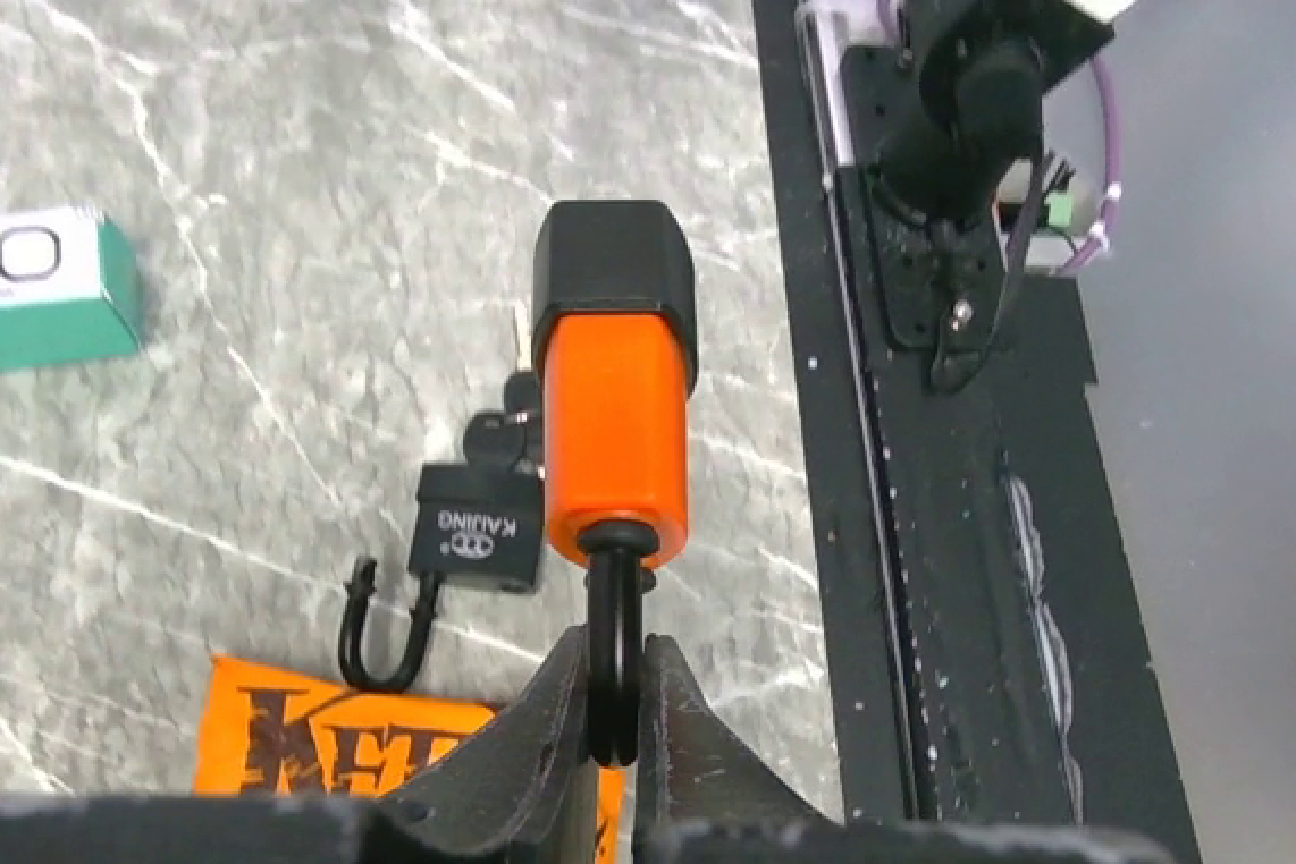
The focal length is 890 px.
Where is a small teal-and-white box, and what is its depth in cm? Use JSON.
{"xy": [39, 284], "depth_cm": 35.3}
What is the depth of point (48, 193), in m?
0.413
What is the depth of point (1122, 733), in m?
0.397
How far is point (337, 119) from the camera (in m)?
0.450
